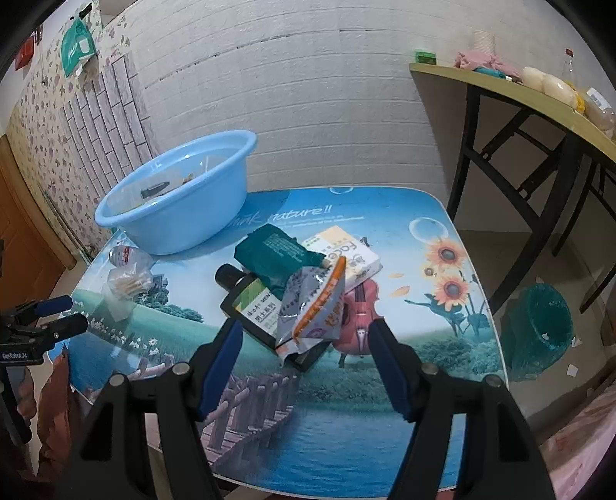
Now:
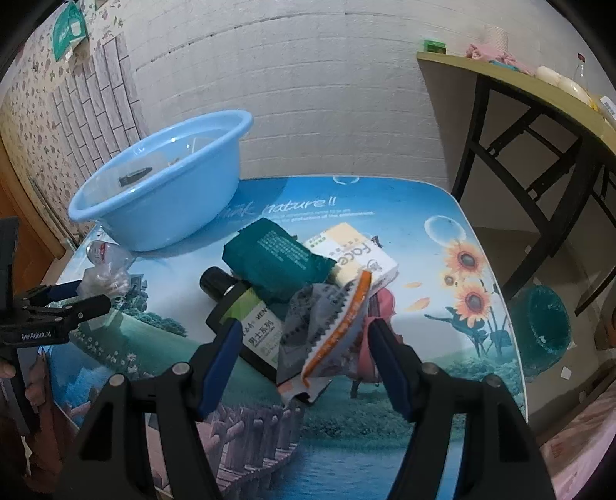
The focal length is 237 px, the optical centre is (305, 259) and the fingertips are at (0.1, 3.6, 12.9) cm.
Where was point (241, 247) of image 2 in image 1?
[249, 247]
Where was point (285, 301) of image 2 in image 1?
[284, 286]
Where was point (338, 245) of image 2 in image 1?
[329, 243]
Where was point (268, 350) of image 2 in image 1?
[270, 324]
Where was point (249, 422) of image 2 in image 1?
[253, 388]
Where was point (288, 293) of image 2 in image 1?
[286, 279]
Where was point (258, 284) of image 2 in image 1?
[263, 275]
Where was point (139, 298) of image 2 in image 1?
[160, 294]
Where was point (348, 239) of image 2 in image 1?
[338, 238]
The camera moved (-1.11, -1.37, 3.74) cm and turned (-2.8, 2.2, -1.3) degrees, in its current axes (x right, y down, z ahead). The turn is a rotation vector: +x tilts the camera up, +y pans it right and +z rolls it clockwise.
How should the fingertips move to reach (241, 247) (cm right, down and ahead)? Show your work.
Same point in image 1: (249, 247)
Lens distortion: small
With the camera's turn undone = (249, 247) rotated by (2.8, -2.2, 1.3) degrees = (239, 234)
Parallax in y = 234 - 247 = -13 px
Pixels from centre = 234 - 259 = -25 px
Depth = (focal length × move down - pixels from centre × move ahead) / parallax = (237 × (-1.37) - (-25) × 3.74) / (-13) = (-324.69 - (-93.5)) / (-13) = -231.19 / (-13) = 17.8 cm
Right of the camera ≈ -5.0 cm
Down from the camera ≈ -0.9 cm
From the fingertips = (right, down, depth) - fingertips = (-5.0, -0.9, 17.8) - (0.1, 3.6, 12.9) = (-5.1, -4.5, 4.9) cm
Between the fingers? no
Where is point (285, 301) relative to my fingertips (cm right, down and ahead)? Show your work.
Same point in image 1: (284, 286)
Lens distortion: small
With the camera's turn undone = (284, 286) rotated by (2.8, -2.2, 1.3) degrees = (274, 274)
Parallax in y = 274 - 301 = -27 px
Pixels from centre = 274 - 259 = 15 px
Depth = (focal length × move down - pixels from centre × move ahead) / parallax = (237 × (-1.37) - 15 × 3.74) / (-27) = (-324.69 - 56.1) / (-27) = -380.79 / (-27) = 14.1 cm
Right of the camera = (x - centre x) × depth / focal length = (285 - 305) × 14.1 / 237 = -1.2 cm
Down from the camera = (y - centre y) × depth / focal length = (301 - 259) × 14.1 / 237 = 2.5 cm
From the fingertips = (right, down, depth) - fingertips = (-1.2, 2.5, 14.1) - (0.1, 3.6, 12.9) = (-1.3, -1.1, 1.2) cm
Between the fingers? maybe
